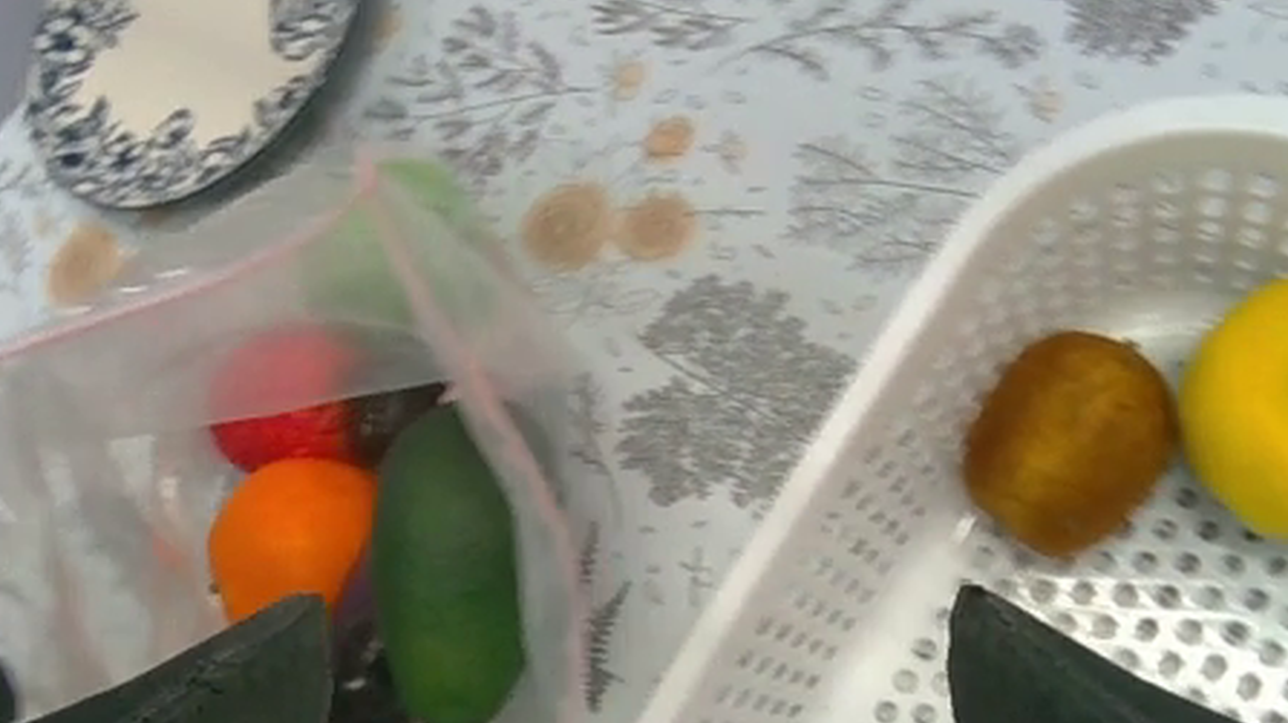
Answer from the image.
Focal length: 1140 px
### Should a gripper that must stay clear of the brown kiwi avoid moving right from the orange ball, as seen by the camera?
yes

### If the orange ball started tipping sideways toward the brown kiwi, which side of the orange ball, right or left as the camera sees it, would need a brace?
right

